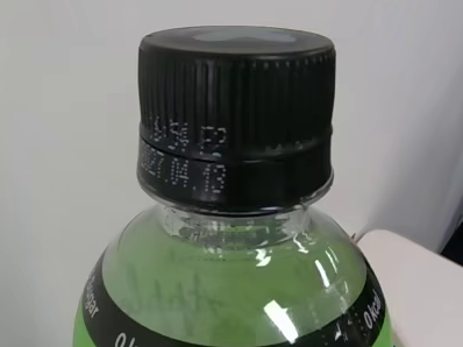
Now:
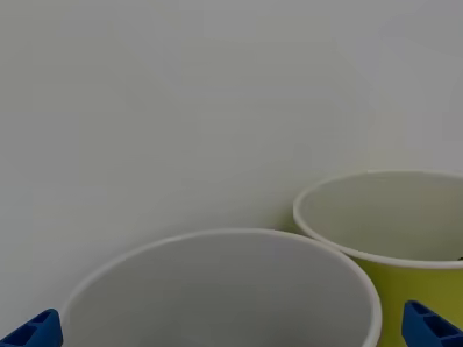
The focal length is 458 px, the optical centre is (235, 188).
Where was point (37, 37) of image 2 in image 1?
out of view
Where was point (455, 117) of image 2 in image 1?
[331, 161]
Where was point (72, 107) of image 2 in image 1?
out of view
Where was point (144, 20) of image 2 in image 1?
out of view
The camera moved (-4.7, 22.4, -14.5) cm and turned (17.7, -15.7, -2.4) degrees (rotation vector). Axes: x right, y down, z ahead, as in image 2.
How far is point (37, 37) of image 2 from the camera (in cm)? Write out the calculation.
Same point in image 1: out of view, so can't triangulate
Estimated depth ≈ 30.7 cm
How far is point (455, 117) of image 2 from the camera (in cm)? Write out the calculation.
Same point in image 1: (331, 161)
Lens distortion: small
With the camera's turn undone = (331, 161) rotated by (-17.7, 15.7, 2.4) degrees = (479, 318)
Parallax in y = 318 - 117 = 201 px
Pixels from centre = 318 - 188 = 130 px
Depth = (focal length × move down - pixels from centre × move ahead) / parallax = (458 × 22.4 - 130 × (-14.5)) / 201 = (10259.2 - (-1885)) / 201 = 12144.2 / 201 = 60.4 cm
